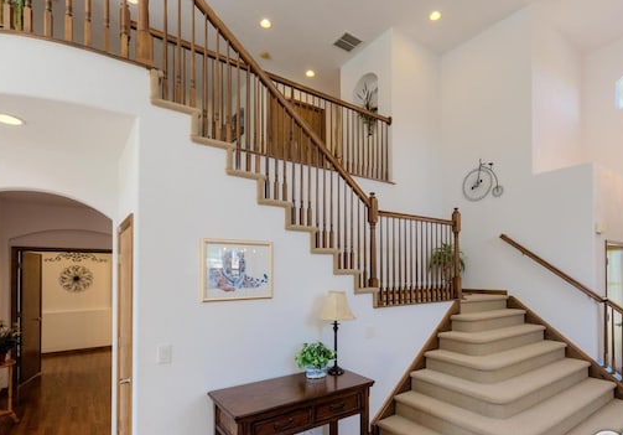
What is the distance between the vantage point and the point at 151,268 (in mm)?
2582

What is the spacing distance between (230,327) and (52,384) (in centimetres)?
536

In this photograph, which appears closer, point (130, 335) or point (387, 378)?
point (130, 335)

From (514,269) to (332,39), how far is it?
4.52 meters

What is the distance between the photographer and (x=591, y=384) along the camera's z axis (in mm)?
3764

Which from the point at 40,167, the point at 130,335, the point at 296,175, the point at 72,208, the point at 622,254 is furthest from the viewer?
the point at 72,208

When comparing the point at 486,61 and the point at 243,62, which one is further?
the point at 486,61

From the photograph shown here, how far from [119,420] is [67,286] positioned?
671cm

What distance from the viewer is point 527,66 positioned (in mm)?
5069

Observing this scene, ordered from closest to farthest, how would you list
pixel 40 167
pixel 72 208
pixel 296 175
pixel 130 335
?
pixel 130 335, pixel 40 167, pixel 296 175, pixel 72 208

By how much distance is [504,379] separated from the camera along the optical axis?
3.44 meters

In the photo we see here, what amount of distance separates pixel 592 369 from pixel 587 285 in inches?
38.7

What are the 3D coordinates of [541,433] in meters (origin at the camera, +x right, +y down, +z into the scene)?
(1.89, 1.77, 2.79)

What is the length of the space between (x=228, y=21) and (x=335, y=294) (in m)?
4.71

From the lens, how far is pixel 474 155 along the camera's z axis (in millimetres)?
5703

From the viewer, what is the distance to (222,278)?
9.24 feet

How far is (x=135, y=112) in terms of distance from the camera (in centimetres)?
263

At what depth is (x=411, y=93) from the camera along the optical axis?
5950 millimetres

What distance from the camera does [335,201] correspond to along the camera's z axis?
448 cm

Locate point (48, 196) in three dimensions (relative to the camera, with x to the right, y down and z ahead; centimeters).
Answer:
(-352, -27, 537)

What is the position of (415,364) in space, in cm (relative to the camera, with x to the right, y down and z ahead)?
(115, 163, 391)

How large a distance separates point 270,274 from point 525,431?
2.43 m
